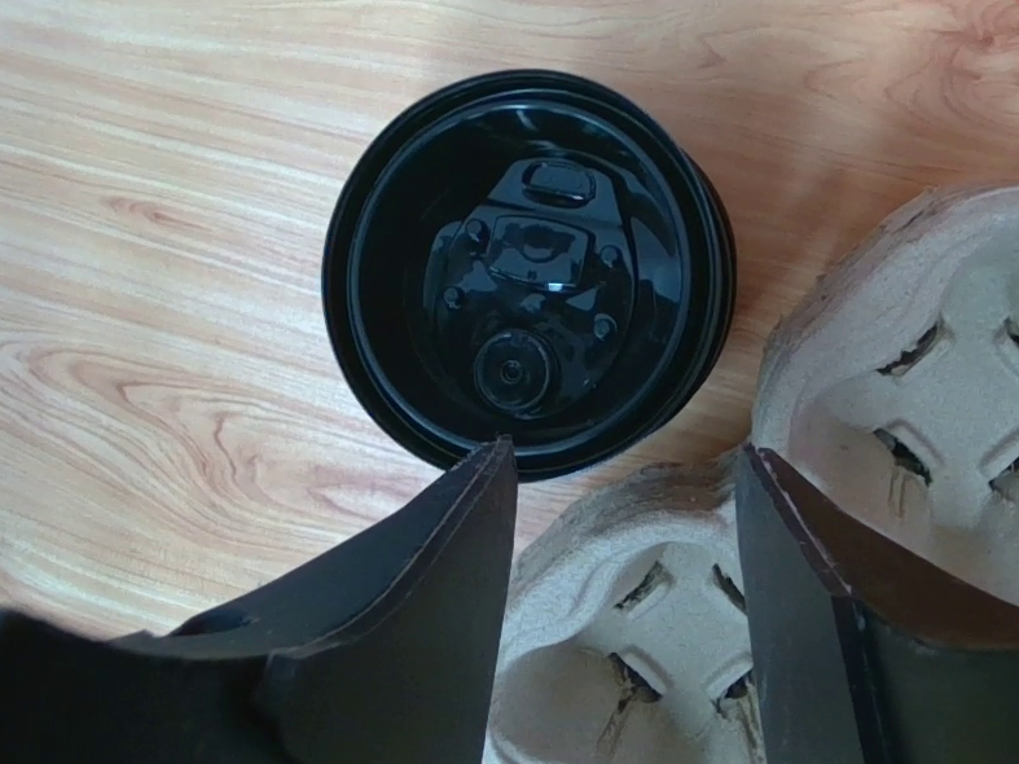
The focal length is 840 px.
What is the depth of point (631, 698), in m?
0.26
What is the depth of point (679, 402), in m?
0.19
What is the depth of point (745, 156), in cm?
25.8
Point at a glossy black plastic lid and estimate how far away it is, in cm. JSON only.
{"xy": [528, 244], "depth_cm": 19.6}
